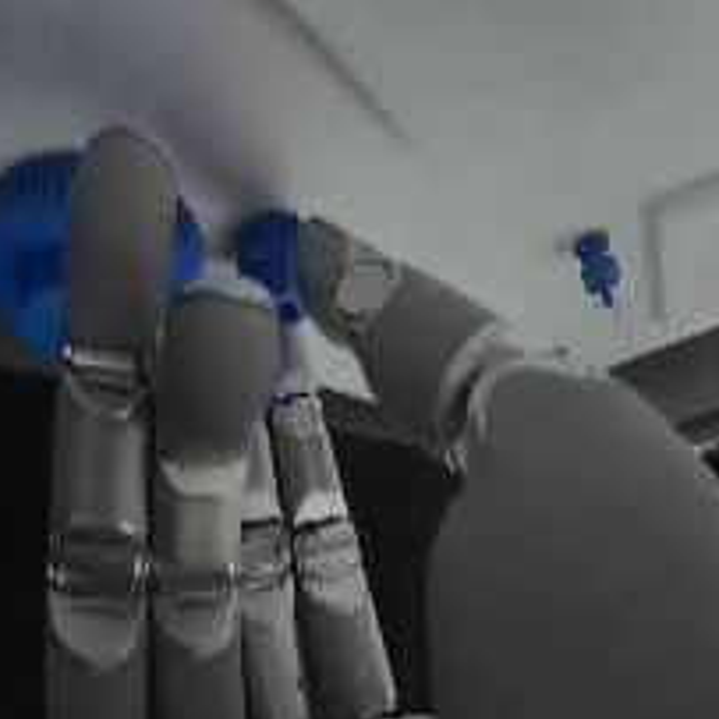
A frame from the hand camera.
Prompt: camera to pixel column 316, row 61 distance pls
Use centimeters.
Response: 9.3 centimeters

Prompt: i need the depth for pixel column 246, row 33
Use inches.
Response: 3.3 inches

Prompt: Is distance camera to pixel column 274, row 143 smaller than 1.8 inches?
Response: no

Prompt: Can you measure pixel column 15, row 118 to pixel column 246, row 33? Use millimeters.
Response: 51 millimeters

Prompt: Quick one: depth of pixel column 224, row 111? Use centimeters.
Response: 9.9 centimeters

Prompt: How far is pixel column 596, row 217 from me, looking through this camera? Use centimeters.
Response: 14.9 centimeters

